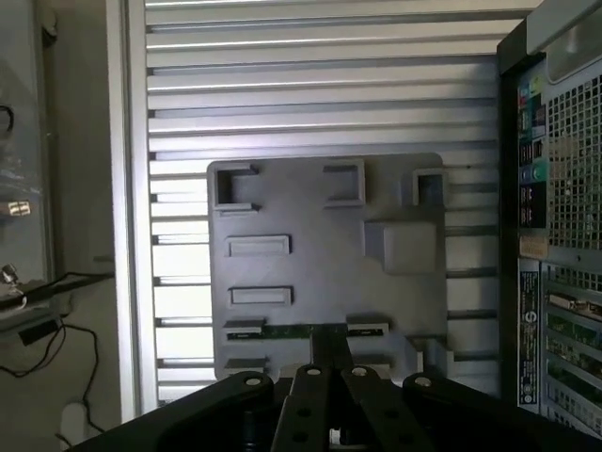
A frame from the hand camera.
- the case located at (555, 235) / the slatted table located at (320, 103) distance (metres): 0.225
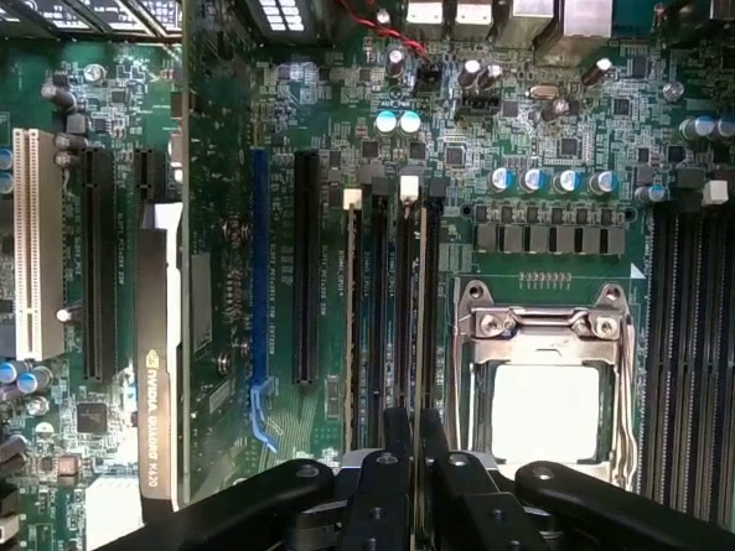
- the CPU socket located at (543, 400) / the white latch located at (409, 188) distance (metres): 0.099
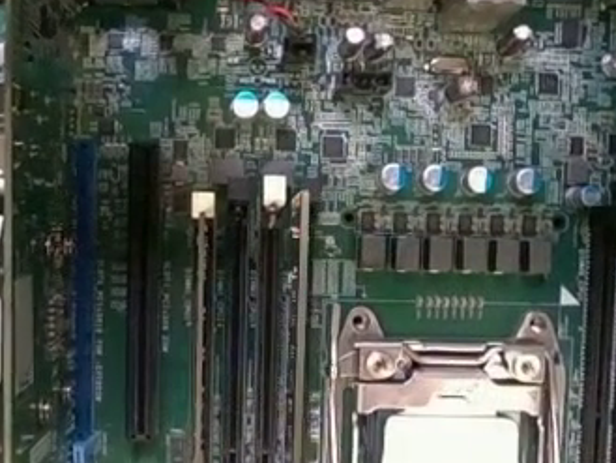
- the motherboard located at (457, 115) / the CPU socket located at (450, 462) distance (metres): 0.107
